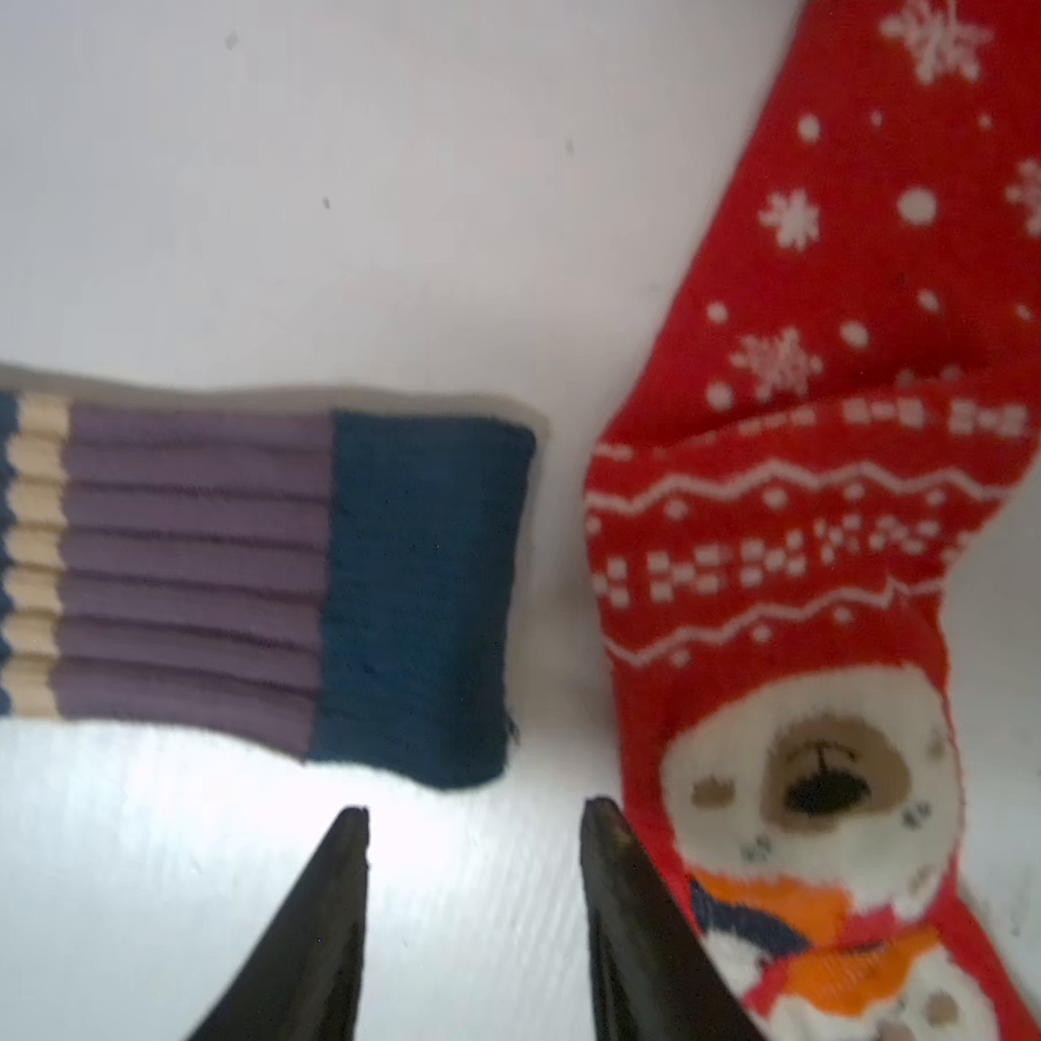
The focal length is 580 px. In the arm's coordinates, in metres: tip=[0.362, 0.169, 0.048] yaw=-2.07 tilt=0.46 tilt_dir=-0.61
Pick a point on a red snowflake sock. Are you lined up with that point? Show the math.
Red snowflake sock: pixel (884, 453)
Spot straight below the gripper: (452, 753)
Error right in the image: about 0.086 m
Error up in the image: about 0.063 m
Image right, in the arm's axes = (cos(yaw), sin(yaw)) = (cos(-2.07), sin(-2.07)) = (-0.479, -0.878)
Image up, in the arm's axes = (-sin(yaw), cos(yaw)) = (0.878, -0.479)
Move = error right * image right + error up * image up = 0.086 * (-0.479, -0.878) + 0.063 * (0.878, -0.479) = (0.014, -0.106) m
Target = tip + move = (0.362, 0.169) + (0.014, -0.106) = (0.376, 0.063) m
Distance to move = sqrt(0.014^2 + (-0.106)^2) = 0.107 m
Lined up (within 0.02 m)? 0.107 >= 0.02, so no
